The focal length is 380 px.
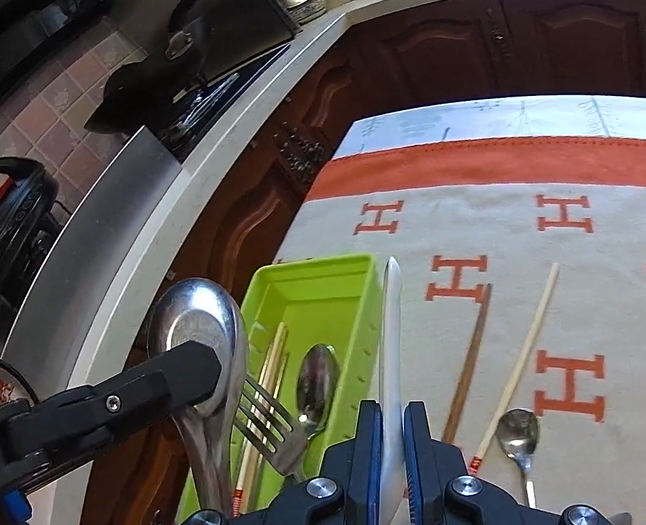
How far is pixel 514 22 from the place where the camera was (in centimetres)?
62.7

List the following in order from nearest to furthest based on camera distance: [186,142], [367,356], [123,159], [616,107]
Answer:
1. [367,356]
2. [616,107]
3. [123,159]
4. [186,142]

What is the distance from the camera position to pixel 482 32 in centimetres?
68.0

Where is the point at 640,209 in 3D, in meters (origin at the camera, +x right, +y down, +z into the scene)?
(0.253, -0.057, 0.226)

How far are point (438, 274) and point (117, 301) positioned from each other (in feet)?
1.069

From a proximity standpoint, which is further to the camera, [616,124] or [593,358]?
[616,124]

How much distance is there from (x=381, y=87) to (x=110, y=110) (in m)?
0.650

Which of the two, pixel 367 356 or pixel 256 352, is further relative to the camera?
pixel 256 352

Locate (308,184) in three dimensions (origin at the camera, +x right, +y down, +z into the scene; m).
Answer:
(-0.029, -0.139, 0.667)

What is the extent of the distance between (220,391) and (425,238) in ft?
0.790

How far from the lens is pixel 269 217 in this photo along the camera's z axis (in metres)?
0.594

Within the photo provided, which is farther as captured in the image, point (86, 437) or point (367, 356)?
point (367, 356)

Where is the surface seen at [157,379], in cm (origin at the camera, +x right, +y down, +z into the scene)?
(-5.6, 3.6, 11.1)

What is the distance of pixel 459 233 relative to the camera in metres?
0.306

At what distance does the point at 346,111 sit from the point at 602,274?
0.680 m

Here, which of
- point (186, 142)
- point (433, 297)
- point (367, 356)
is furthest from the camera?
point (186, 142)

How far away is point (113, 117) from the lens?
0.615 m

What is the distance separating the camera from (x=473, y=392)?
0.715 feet

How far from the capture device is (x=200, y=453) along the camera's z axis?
0.405ft

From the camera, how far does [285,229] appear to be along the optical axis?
2.043 ft

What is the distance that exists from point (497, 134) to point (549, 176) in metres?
0.100

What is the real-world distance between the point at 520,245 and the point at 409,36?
0.727 meters

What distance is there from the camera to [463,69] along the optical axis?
77.6cm
